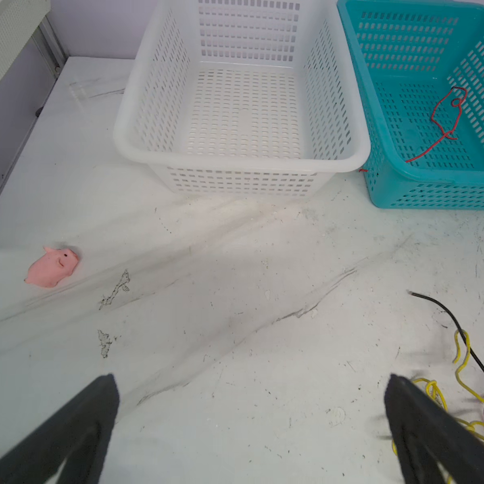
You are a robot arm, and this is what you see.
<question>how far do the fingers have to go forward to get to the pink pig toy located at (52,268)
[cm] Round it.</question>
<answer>About 19 cm, forward only.</answer>
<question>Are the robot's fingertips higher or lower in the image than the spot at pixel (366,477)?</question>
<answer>The robot's fingertips are higher in the image.</answer>
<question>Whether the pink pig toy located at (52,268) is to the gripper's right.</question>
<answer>No.</answer>
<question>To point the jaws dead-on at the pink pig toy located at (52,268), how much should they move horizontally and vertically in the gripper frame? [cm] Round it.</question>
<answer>It's 21 cm left and 7 cm down.</answer>
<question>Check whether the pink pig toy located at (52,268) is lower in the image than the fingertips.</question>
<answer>No.</answer>
